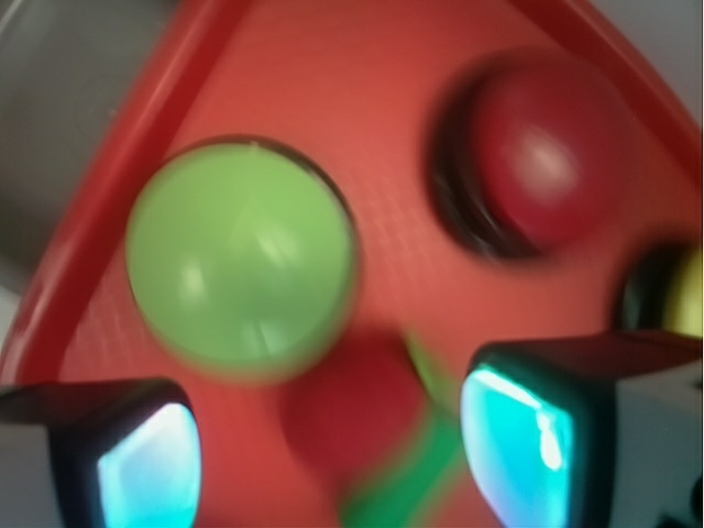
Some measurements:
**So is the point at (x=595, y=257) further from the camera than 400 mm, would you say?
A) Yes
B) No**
B

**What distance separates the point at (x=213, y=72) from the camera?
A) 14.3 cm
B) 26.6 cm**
A

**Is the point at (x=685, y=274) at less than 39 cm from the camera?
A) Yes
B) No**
A

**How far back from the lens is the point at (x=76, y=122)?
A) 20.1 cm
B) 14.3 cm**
B

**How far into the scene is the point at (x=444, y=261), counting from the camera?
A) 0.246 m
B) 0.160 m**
B

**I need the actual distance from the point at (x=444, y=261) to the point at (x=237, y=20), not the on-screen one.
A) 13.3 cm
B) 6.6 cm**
A

